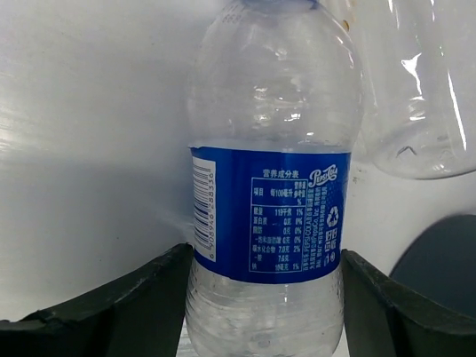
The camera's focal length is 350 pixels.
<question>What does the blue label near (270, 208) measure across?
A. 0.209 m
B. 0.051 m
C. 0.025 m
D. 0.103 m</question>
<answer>B</answer>
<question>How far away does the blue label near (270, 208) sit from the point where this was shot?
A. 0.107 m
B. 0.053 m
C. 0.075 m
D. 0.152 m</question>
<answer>A</answer>
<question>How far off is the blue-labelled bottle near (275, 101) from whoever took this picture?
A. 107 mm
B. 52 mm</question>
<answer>A</answer>
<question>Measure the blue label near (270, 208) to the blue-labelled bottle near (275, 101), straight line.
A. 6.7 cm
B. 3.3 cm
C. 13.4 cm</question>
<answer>B</answer>
